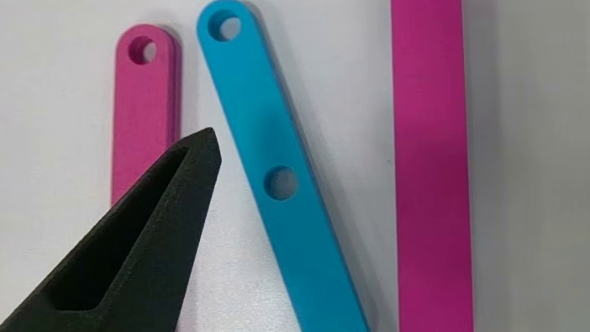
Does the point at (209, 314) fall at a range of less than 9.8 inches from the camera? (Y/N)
Y
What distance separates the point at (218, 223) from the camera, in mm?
172 millimetres
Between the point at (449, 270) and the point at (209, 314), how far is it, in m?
0.07 metres
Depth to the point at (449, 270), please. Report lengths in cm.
14 centimetres
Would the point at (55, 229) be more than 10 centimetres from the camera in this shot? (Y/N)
Y
